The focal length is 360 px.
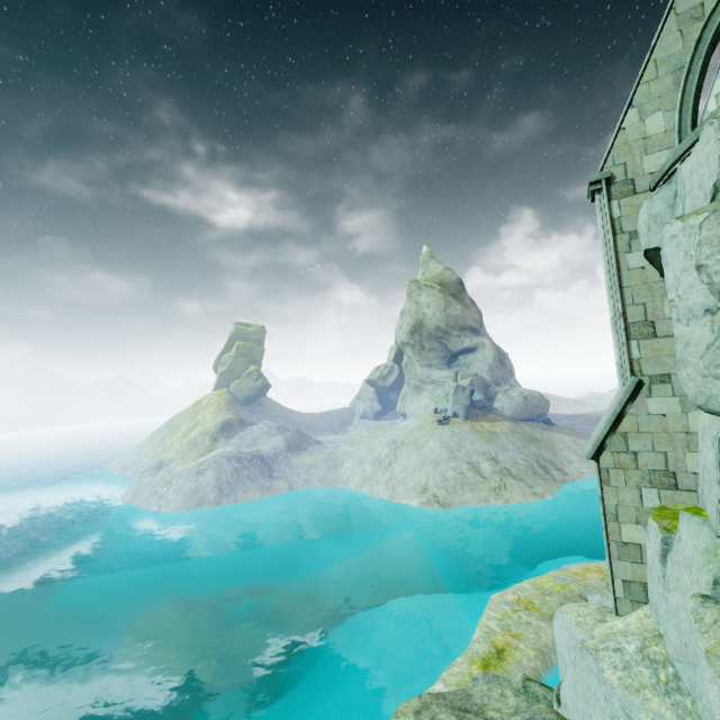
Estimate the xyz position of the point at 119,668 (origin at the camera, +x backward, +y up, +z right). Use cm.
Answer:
(-2408, -2065, -1606)

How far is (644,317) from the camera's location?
8047 millimetres

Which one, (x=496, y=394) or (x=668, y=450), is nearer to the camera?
(x=668, y=450)

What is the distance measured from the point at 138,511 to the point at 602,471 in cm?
4380

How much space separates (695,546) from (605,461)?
118 inches

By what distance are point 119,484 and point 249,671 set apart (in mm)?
44823

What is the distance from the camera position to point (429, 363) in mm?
52812

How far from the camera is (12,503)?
56656mm

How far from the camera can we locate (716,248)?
288 centimetres

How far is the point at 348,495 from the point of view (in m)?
38.9

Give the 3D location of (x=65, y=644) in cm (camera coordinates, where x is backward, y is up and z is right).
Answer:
(-2567, -2026, -2098)

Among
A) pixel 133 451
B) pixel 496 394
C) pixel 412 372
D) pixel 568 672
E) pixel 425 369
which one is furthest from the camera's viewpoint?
pixel 133 451

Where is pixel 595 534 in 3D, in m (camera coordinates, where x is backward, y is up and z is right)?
(-29.22, -14.20, 19.13)

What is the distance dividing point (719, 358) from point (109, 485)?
224 ft

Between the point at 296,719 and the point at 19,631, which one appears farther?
the point at 19,631

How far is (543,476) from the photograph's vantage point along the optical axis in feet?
116

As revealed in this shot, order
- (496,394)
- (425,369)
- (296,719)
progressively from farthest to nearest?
(425,369) > (496,394) > (296,719)

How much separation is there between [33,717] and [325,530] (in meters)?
21.8

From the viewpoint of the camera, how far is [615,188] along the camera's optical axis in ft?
27.5

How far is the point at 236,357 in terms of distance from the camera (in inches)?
2763

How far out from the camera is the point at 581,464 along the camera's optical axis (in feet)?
127

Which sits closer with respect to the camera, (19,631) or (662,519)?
(662,519)

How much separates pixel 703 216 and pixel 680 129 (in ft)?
19.1
